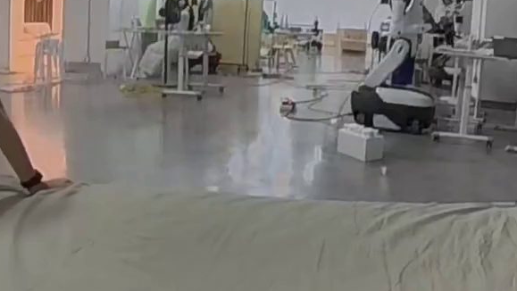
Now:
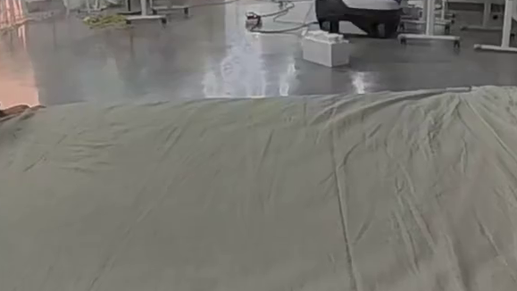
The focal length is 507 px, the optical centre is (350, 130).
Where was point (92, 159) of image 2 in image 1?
[141, 252]
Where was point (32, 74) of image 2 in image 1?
[63, 135]
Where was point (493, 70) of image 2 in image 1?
out of view
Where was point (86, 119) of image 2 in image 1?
[132, 205]
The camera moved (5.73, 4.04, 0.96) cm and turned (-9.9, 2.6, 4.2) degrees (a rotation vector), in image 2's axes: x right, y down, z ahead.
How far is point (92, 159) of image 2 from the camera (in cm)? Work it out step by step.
In image 1: (141, 252)
Lens distortion: too large to triangulate
Depth by eye ~ 72.2 cm
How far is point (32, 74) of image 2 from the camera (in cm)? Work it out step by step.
In image 1: (63, 135)
Lens distortion: too large to triangulate
Depth by eye ~ 338.7 cm
